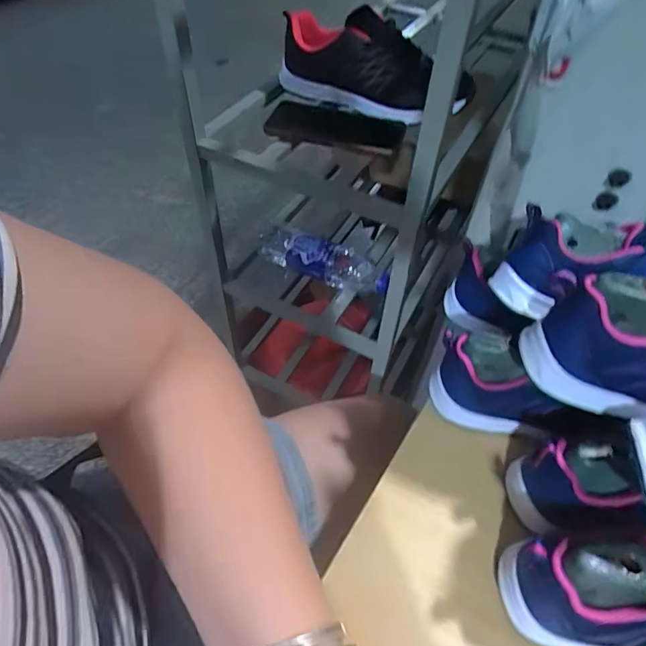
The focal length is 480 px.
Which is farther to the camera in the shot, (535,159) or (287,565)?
(535,159)

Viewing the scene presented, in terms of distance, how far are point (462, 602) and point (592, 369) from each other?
7.50 inches

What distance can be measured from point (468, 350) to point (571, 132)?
0.690 ft

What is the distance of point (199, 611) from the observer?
0.858ft

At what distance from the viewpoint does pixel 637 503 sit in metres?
0.33

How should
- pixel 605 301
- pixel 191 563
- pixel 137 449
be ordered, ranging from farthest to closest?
pixel 605 301 → pixel 191 563 → pixel 137 449

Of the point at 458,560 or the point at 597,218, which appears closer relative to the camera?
the point at 458,560

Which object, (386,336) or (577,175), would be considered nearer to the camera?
(577,175)

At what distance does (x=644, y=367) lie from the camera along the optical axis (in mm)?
301

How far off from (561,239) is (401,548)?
0.27m

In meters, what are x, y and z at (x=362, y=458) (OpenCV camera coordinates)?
(0.041, 0.138, 0.492)

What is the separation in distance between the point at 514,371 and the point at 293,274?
0.40 metres

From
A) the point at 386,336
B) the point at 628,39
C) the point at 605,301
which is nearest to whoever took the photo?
the point at 605,301

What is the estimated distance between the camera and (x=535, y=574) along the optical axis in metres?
0.30

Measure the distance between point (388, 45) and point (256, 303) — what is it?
1.297 ft

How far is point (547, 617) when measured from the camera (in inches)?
11.98

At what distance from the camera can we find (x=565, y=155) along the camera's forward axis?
0.43m

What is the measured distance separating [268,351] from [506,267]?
760 millimetres

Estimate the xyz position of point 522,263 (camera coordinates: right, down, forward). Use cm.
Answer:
(16.5, -5.0, 39.6)

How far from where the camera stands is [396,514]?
1.269 feet

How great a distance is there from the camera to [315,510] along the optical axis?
1.452ft

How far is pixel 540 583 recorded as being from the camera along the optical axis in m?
0.30

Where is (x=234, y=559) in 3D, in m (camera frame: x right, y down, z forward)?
(-0.049, 0.131, 0.266)
